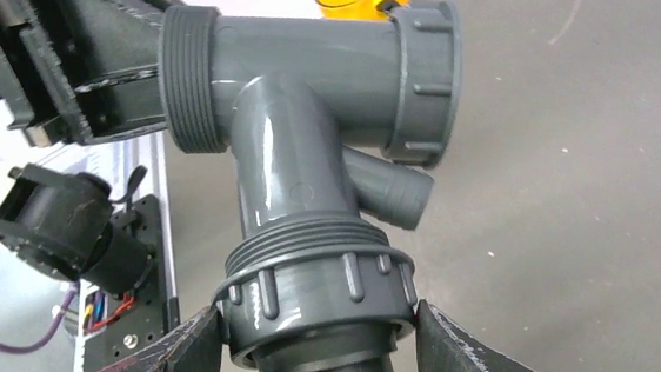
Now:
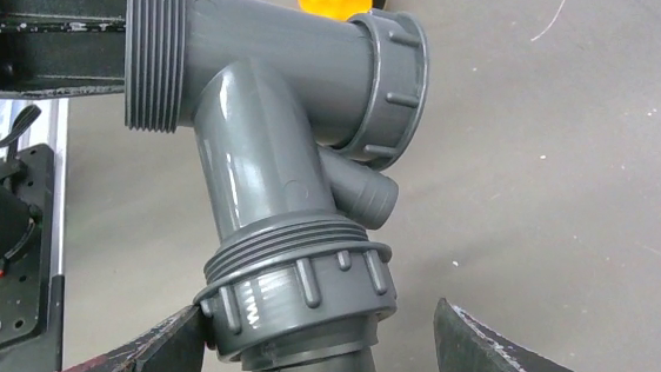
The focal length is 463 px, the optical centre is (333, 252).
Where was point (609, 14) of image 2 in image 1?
[623, 5]
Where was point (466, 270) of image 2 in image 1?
[501, 259]
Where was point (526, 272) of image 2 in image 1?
[554, 254]
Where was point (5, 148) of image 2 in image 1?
[125, 203]
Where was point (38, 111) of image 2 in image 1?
[144, 170]
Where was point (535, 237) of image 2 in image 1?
[561, 222]
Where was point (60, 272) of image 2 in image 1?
[174, 295]
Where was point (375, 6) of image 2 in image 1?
hidden
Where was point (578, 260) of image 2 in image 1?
[601, 239]
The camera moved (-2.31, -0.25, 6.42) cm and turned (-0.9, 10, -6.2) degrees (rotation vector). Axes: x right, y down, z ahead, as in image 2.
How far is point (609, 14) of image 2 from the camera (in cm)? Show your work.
Match in image 1: (623, 5)
Lens distortion: small
Corrected for the turn = (623, 5) rotated by (0.9, -10, 6.2) degrees = (545, 44)
Parallax in x = 545 - 609 = -64 px
Pixels from centre = 545 - 333 = 212 px
Depth = (focal length * move right - pixels from centre * move ahead) / parallax = (463 * (-2.31) - 212 * 6.42) / (-64) = (-1069.53 - 1361.04) / (-64) = -2430.57 / (-64) = 38.0 cm
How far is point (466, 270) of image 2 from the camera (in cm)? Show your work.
Match in image 1: (501, 259)
Lens distortion: small
Corrected for the turn = (501, 259) rotated by (0.9, -10, 6.2) degrees = (413, 265)
Parallax in x = 413 - 466 = -53 px
Pixels from centre = 413 - 333 = 80 px
Depth = (focal length * move right - pixels from centre * move ahead) / parallax = (463 * (-2.31) - 80 * 6.42) / (-53) = (-1069.53 - 513.6) / (-53) = -1583.13 / (-53) = 29.9 cm
